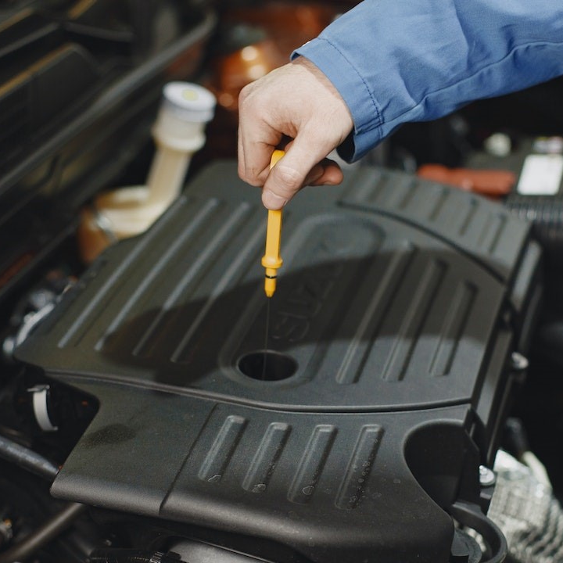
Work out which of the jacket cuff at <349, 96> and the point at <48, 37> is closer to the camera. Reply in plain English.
Comparing how far the jacket cuff at <349, 96> and the point at <48, 37> are from the camera, the nearer is the jacket cuff at <349, 96>.
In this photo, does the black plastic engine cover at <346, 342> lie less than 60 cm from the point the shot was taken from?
No.
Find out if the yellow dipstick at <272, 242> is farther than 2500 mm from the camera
No.
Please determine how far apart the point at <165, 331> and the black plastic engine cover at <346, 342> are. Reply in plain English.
The black plastic engine cover at <346, 342> lies at a distance from the point at <165, 331> of about 16.7 cm.
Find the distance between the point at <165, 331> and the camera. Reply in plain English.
The distance between the lens and the point at <165, 331> is 135.2 cm.
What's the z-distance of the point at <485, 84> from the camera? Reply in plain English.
From the lens, the point at <485, 84> is about 129.1 cm away.
